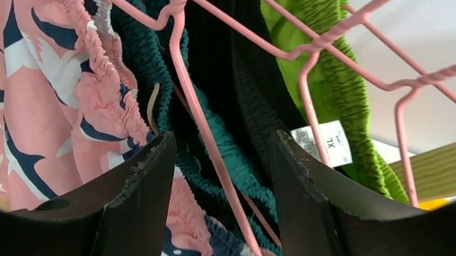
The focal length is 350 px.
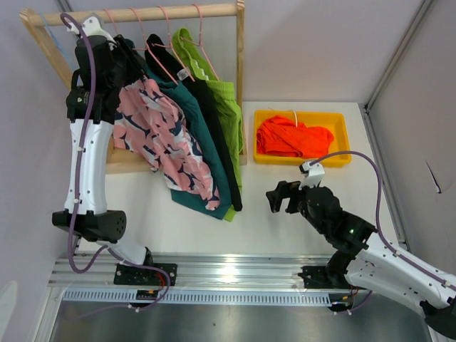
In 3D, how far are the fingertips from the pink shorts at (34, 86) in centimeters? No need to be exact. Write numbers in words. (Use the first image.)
twenty-two centimetres
